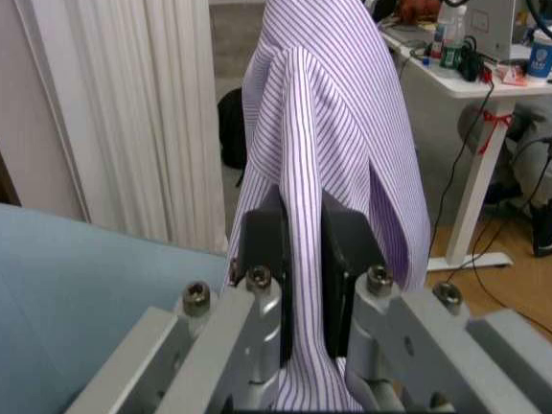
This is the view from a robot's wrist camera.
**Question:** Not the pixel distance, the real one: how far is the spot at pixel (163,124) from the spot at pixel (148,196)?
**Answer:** 8.7 inches

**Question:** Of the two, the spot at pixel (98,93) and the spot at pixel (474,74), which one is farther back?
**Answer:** the spot at pixel (474,74)

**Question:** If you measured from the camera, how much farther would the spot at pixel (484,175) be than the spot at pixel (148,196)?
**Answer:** 6.8 inches

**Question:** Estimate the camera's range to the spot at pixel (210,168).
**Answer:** 46.6 inches

